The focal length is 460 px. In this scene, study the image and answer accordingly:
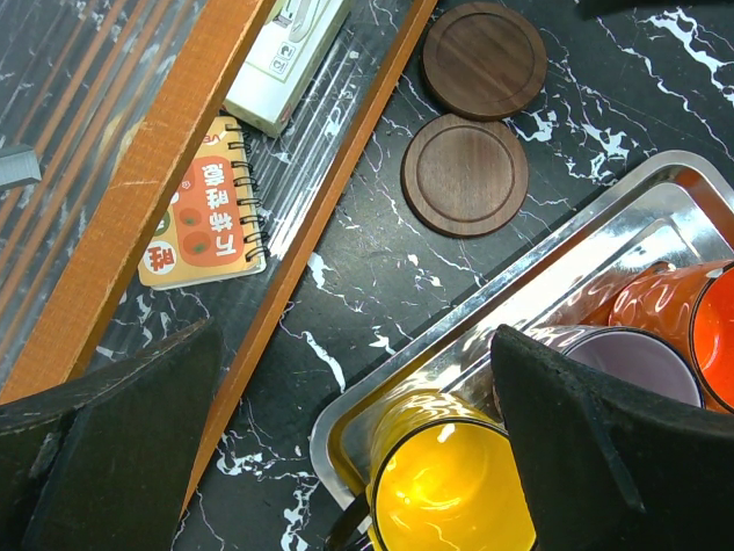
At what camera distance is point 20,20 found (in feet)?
1.05

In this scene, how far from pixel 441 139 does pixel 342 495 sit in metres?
0.25

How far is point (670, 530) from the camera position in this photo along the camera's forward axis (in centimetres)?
6.6

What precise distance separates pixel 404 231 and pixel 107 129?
22.3 centimetres

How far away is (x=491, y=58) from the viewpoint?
1.054 ft

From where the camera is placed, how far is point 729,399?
27.7cm

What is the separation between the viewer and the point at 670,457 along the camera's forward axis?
0.06m

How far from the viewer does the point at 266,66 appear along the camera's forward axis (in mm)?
282

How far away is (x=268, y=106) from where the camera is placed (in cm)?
28.2

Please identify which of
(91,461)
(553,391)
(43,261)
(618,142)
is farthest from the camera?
(618,142)

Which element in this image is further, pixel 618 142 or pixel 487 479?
pixel 618 142

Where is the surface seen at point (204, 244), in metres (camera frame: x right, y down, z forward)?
(-0.108, -0.021, 0.299)

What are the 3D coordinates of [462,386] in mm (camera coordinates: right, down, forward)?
(66, 77, 316)

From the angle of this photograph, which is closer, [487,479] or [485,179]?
[487,479]

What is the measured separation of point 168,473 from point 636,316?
279mm

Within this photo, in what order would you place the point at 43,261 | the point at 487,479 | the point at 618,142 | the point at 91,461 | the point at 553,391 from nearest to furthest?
1. the point at 91,461
2. the point at 553,391
3. the point at 487,479
4. the point at 43,261
5. the point at 618,142

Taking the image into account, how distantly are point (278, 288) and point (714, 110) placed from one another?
34.1 centimetres

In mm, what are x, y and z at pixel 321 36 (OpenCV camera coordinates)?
(-28, -150, 285)

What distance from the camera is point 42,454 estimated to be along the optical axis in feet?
0.22

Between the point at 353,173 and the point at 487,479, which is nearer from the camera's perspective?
the point at 487,479

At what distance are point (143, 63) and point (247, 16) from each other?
0.672 ft

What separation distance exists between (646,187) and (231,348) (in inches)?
12.40

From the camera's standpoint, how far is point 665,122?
0.33 meters
